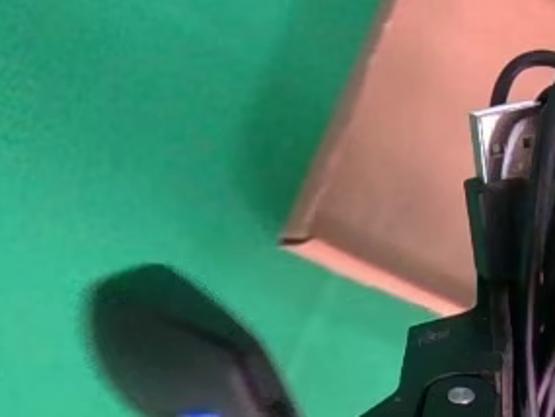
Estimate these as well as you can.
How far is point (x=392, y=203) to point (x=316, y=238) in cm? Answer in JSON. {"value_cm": 5.0}
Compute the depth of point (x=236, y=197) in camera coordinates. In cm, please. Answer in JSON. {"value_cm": 47.9}
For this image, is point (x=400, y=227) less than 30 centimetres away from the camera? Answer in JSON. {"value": false}
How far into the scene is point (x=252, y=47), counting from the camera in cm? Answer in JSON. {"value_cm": 48.1}
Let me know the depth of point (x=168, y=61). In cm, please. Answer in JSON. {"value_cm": 47.1}
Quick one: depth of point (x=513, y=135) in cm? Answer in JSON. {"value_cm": 13.5}
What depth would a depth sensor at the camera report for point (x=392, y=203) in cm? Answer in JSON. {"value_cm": 49.7}
